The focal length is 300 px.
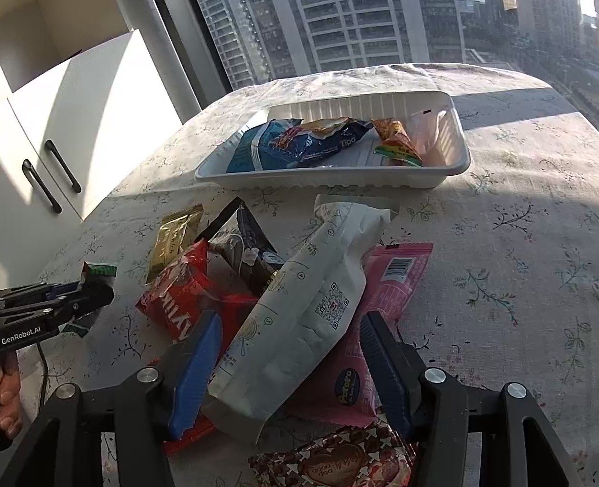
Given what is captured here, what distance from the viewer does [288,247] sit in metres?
0.23

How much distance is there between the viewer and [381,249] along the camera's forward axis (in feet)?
0.63

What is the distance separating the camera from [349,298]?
0.445 feet

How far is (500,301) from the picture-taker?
147 millimetres

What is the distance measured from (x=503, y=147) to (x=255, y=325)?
302mm

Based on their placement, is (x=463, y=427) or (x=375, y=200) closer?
(x=463, y=427)

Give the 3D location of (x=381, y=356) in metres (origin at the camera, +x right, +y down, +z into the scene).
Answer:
(0.026, 0.035, 0.085)

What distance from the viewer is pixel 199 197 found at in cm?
33.1

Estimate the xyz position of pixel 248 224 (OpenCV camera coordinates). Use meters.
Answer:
(-0.035, -0.013, 0.204)

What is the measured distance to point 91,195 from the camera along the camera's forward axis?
50.9cm

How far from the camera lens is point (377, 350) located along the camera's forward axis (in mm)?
90

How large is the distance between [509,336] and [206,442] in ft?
0.59

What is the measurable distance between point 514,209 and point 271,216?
0.21m

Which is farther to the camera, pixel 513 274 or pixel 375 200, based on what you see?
pixel 375 200

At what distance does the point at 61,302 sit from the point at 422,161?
32.2 cm

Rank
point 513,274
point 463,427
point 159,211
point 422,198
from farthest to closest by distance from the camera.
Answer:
point 159,211
point 422,198
point 513,274
point 463,427

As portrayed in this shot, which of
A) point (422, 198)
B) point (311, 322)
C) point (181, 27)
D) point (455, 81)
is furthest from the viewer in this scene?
point (181, 27)

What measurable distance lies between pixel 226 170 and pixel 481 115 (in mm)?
338

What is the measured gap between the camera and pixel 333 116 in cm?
38.3

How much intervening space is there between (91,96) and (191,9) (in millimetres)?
373

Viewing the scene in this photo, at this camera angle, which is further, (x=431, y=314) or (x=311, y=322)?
(x=431, y=314)

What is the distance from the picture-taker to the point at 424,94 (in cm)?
32.2

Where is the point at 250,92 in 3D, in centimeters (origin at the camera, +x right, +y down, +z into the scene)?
(-11.7, -36.7, 64.8)
